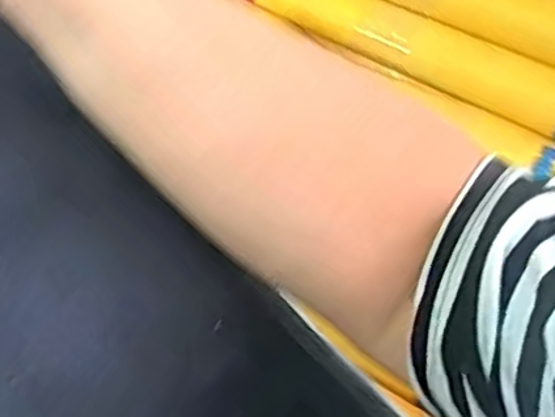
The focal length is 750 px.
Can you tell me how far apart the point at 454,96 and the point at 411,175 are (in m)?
0.442

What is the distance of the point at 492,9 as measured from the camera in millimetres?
724

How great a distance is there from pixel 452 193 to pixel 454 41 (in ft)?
1.466

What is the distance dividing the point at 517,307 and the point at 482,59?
1.595 ft

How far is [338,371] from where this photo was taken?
15.55 inches

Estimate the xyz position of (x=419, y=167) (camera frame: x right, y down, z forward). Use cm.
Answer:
(6.2, -1.9, 33.8)

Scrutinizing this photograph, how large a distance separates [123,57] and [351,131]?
0.105 m

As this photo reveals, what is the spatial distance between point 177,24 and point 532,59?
507 millimetres

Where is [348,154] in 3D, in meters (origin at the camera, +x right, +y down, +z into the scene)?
(0.030, -0.024, 0.330)

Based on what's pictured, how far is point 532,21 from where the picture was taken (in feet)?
2.362

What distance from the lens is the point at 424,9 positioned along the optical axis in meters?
0.753

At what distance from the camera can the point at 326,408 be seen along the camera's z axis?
1.252 ft

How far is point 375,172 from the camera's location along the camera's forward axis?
331 mm

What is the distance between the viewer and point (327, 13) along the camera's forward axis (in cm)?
80.9

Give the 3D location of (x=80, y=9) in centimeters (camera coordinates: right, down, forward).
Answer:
(-7.9, -7.9, 28.8)

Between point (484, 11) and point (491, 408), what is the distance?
1.654ft

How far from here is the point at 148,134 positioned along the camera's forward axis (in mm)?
319

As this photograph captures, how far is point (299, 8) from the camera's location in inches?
32.44
